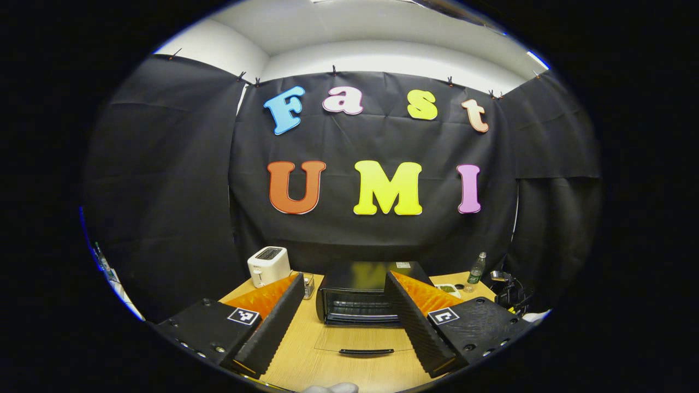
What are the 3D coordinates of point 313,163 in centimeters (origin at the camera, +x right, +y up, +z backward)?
(-17.2, 21.2, -85.6)

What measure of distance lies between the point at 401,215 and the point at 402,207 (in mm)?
46

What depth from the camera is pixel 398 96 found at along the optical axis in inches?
32.16

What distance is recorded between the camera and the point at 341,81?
849 millimetres

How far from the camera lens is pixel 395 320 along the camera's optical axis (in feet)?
1.374

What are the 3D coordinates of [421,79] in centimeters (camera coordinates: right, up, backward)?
(47.1, 86.9, -77.0)

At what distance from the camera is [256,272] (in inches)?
22.34

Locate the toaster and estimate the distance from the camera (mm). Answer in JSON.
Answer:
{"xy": [268, 266], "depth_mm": 579}

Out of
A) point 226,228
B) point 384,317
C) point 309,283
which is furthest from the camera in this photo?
point 226,228

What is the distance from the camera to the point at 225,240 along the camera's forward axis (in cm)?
77.5

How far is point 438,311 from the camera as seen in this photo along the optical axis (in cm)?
6.5

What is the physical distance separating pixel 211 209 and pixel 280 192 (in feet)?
1.322

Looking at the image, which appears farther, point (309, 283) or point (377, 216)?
point (377, 216)

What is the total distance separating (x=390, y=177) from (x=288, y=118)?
27.51 inches

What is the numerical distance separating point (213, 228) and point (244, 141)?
23.14 inches

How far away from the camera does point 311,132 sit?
872 mm

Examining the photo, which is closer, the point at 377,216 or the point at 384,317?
the point at 384,317

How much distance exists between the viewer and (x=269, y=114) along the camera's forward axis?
87.2 cm
